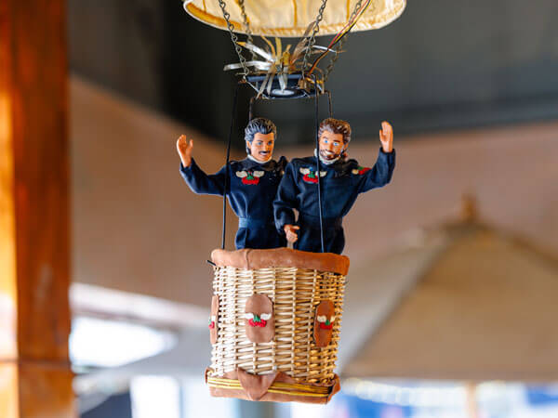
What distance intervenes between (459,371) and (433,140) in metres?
2.70

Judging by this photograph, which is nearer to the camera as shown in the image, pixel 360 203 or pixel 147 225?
pixel 147 225

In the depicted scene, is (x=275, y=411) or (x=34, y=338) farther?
(x=275, y=411)

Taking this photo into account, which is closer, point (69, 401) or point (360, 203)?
point (69, 401)

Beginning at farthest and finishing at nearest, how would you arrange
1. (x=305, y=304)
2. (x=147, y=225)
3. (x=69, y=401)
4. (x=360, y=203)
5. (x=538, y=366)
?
1. (x=360, y=203)
2. (x=147, y=225)
3. (x=69, y=401)
4. (x=538, y=366)
5. (x=305, y=304)

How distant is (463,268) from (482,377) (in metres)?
0.42

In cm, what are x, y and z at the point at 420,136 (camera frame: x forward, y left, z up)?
(472, -87, 45)

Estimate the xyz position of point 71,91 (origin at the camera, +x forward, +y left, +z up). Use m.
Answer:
(3.41, 0.92, 0.52)

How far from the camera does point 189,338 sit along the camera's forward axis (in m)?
2.68

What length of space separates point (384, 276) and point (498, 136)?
2.25m

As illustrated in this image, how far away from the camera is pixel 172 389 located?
15.4 feet

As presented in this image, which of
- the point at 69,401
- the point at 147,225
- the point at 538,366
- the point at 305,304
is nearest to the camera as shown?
the point at 305,304

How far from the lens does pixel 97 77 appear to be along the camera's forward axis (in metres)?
3.79

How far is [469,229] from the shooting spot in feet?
8.87

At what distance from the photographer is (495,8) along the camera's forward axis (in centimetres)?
412

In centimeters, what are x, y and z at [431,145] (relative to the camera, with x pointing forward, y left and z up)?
(469, -93, 39)

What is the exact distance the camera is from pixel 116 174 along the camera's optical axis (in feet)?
12.2

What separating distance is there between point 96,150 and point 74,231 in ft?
1.38

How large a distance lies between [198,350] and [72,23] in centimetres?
179

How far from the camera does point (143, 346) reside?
14.3 ft

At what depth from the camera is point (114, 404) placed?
13.8ft

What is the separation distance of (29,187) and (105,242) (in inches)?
46.5

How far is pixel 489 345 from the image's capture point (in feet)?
7.31
